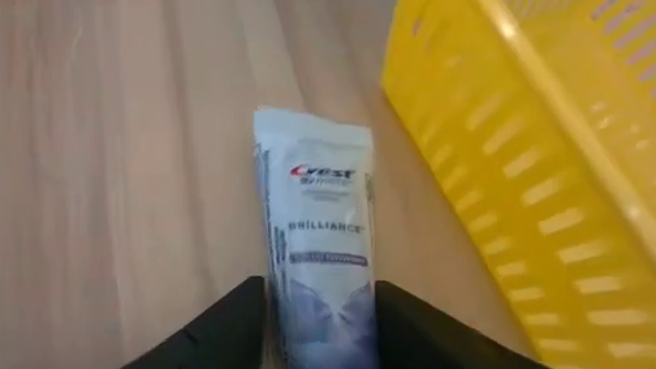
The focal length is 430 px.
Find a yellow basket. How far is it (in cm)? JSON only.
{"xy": [544, 77], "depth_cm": 7.3}
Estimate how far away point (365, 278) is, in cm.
9.5
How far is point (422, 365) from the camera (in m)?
0.075
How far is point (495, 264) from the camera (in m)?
0.112
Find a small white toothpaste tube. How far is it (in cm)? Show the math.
Pixel: (313, 153)
Edges: (269, 264), (371, 261)
Size in the image = √((371 − 269)² + (264 − 261)²) = 102 px
Actual size ≈ 2.3 cm
Distance = focal length × actual size / size in the image = 430 × 2.3 / 102 = 9.7 cm
